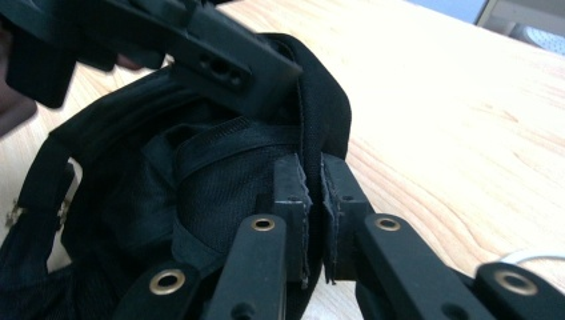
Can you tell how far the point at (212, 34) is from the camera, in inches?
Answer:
Around 2.7 inches.
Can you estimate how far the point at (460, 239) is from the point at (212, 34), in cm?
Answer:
Around 19.9 centimeters.
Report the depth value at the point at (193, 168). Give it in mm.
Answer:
Around 123 millimeters.
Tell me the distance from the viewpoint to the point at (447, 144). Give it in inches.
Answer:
Around 9.9 inches.
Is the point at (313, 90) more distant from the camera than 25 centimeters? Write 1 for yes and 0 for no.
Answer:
0
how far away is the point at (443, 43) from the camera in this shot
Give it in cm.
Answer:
Around 38.3 centimeters.
